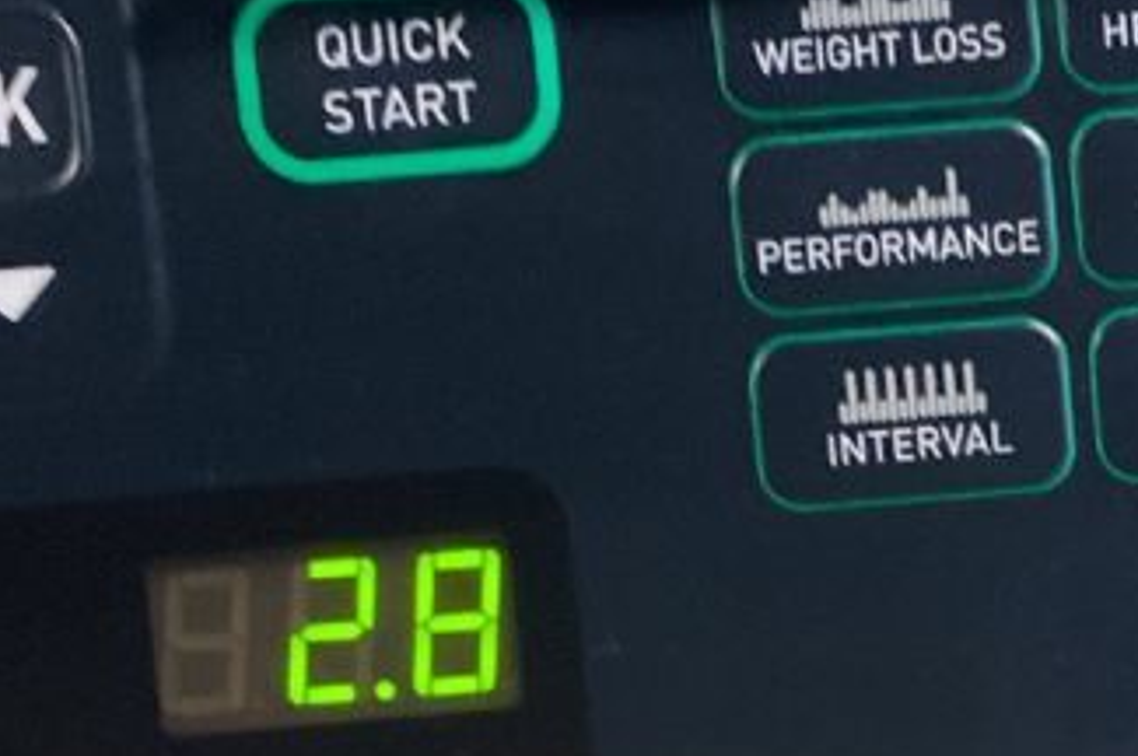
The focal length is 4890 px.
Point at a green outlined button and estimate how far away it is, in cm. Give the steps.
Position in the image: (393, 75)
Edges: (236, 78), (558, 68)
Size in the image = sqrt((558 - 236)**2 + (78 - 68)**2) = 322 px
Actual size ~ 3.2 cm
Distance = focal length * actual size / size in the image = 4890 * 3.2 / 322 = 48.6 cm
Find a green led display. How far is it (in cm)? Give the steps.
Position in the image: (330, 635)
Edges: (155, 645), (516, 624)
Size in the image = sqrt((516 - 155)**2 + (645 - 624)**2) = 362 px
Actual size ~ 3.6 cm
Distance = focal length * actual size / size in the image = 4890 * 3.6 / 362 = 48.6 cm
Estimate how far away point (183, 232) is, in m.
0.481
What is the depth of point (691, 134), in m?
0.480
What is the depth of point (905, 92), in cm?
48.0
